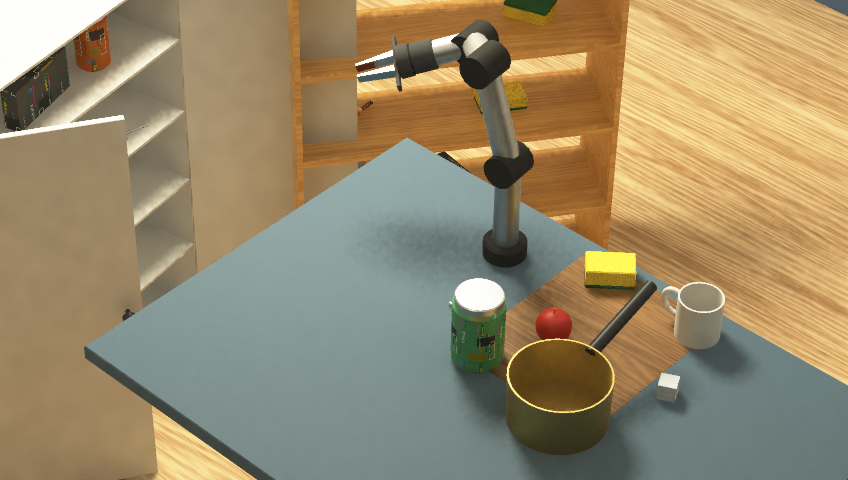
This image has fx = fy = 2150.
distance camera to the cube seen at (668, 387) (m): 3.45
sensor-to-mug seen at (696, 314) distance (m): 3.52
spatial distance the cube seen at (668, 387) to the sponge seen at (610, 270) (m): 0.29
3D dist the jar seen at (478, 325) to the mug seen at (696, 314) (m): 0.37
the surface at (493, 338) camera distance (m): 3.47
